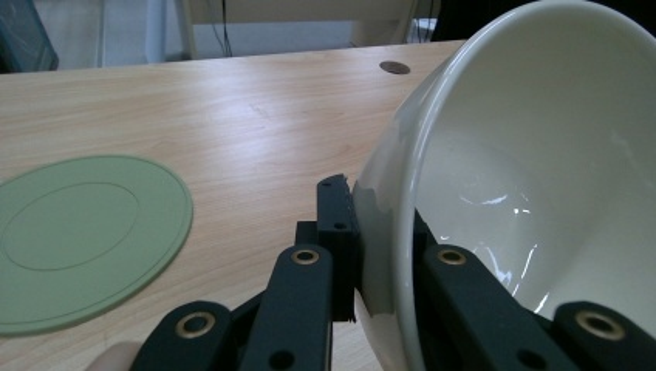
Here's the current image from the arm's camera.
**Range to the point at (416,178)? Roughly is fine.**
Around 73 mm

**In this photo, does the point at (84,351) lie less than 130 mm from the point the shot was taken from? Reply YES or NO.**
NO

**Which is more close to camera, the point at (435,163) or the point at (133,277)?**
The point at (435,163)

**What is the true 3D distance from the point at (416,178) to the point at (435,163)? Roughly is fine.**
Around 83 mm

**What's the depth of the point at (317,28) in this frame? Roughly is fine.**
Around 2395 mm

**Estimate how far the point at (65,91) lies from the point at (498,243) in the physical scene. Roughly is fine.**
Around 451 mm

